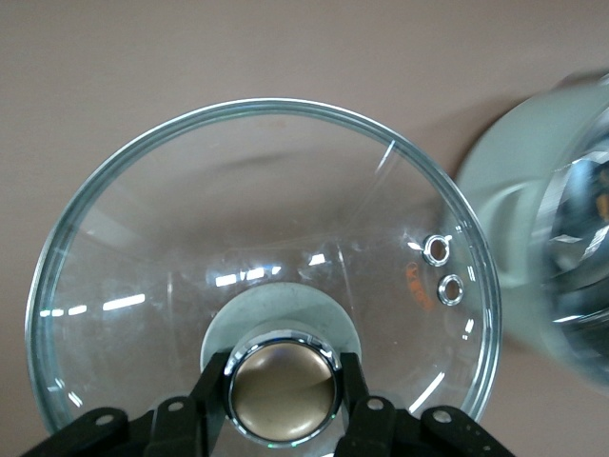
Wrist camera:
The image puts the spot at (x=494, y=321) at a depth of 20.1 centimeters.
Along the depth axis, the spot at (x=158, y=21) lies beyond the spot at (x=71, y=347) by 10.8 centimeters.
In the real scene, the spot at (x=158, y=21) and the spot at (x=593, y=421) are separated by 61.4 centimeters, point to point.
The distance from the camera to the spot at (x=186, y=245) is 27.3 centimeters.
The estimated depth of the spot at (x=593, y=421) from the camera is 42.5 centimeters.
